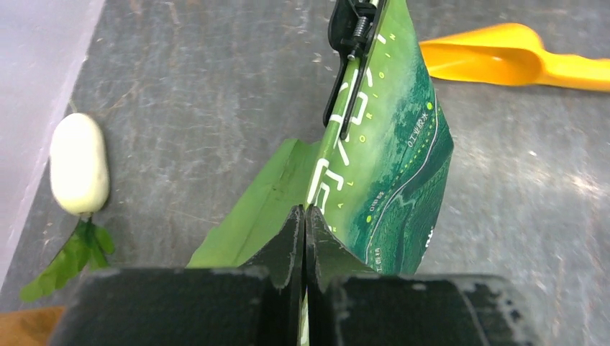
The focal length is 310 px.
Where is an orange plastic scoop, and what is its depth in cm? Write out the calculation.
Location: (496, 54)
Opposite edges: (513, 85), (517, 24)
Apparent size = √((517 - 513)² + (85 - 24)²) = 61 px
Real size ≈ 5.9 cm
Distance = focal length × real size / apparent size = 310 × 5.9 / 61 = 30.0 cm
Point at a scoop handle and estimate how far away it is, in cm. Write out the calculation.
Location: (577, 72)
Opposite edges: (573, 88), (577, 55)
Apparent size = √((577 - 573)² + (88 - 55)²) = 33 px
Real size ≈ 2.9 cm
Distance = focal length × real size / apparent size = 310 × 2.9 / 33 = 27.2 cm
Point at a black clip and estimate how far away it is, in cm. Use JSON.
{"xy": [354, 18], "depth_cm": 15.2}
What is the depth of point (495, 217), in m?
0.31
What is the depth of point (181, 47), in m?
0.41
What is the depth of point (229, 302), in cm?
3.2
